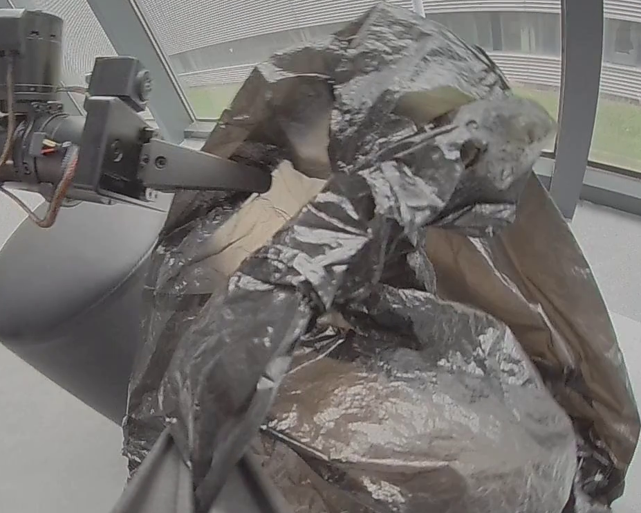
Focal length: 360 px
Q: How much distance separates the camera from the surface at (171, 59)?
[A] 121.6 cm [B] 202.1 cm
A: A
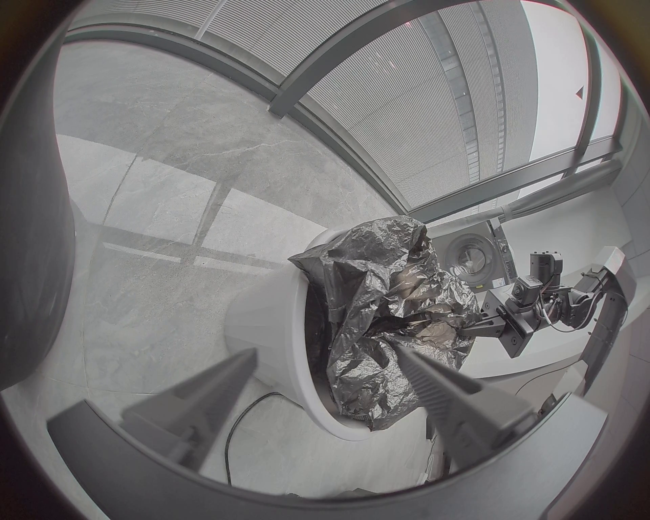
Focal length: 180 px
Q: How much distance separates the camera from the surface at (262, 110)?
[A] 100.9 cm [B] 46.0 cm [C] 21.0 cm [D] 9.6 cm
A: B
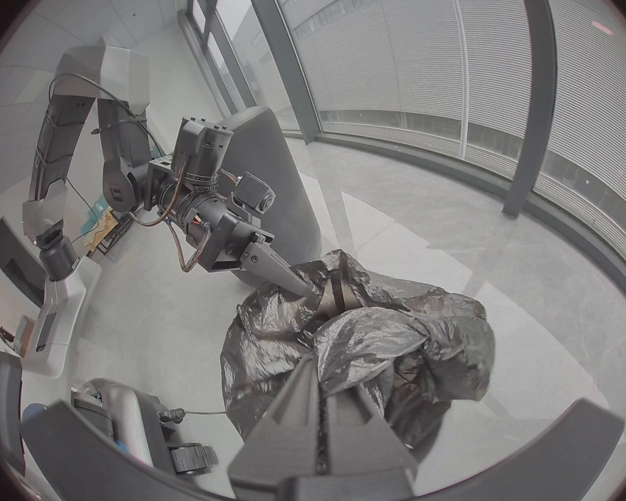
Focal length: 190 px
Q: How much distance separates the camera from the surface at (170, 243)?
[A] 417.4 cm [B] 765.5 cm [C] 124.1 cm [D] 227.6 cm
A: C
